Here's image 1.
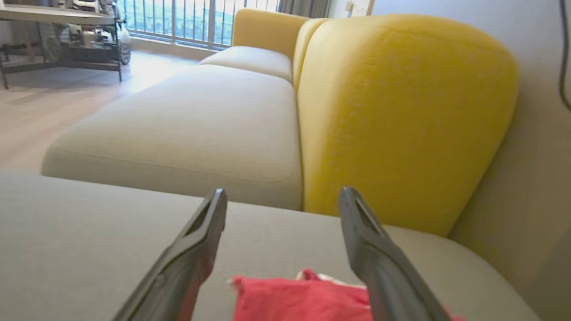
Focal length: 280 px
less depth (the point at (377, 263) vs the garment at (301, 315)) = point at (377, 263)
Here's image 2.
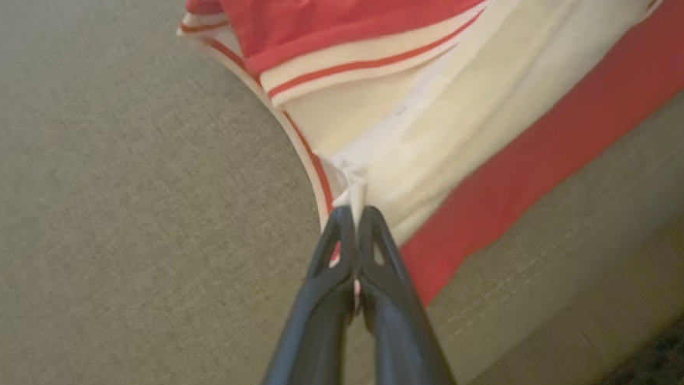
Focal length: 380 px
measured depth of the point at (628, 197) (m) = 0.177
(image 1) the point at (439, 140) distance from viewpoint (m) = 0.489
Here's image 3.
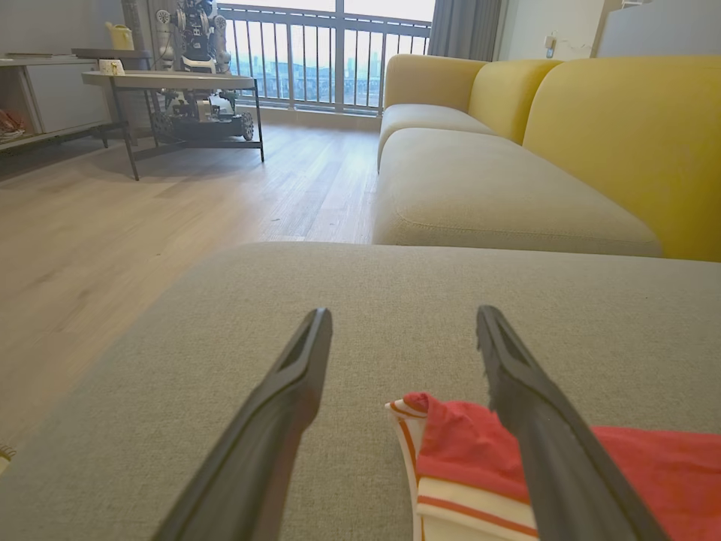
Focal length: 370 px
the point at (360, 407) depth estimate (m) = 0.242
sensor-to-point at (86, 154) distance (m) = 2.310
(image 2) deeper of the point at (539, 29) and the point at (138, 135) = point at (138, 135)
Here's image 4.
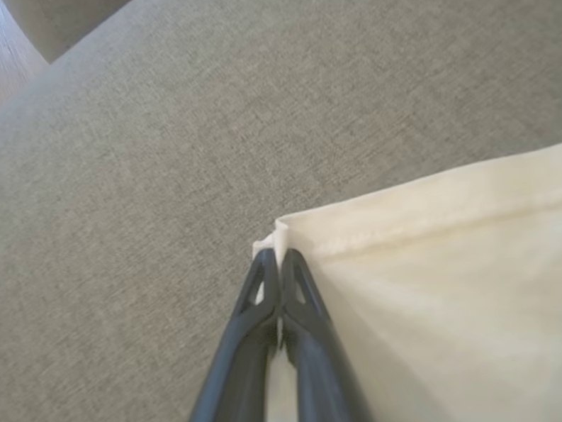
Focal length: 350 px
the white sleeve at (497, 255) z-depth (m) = 0.092
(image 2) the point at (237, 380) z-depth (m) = 0.163
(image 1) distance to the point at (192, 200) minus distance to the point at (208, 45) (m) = -3.389
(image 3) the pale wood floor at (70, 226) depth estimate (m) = 1.427
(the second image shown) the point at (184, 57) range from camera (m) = 0.190
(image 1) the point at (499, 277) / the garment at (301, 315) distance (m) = 0.377
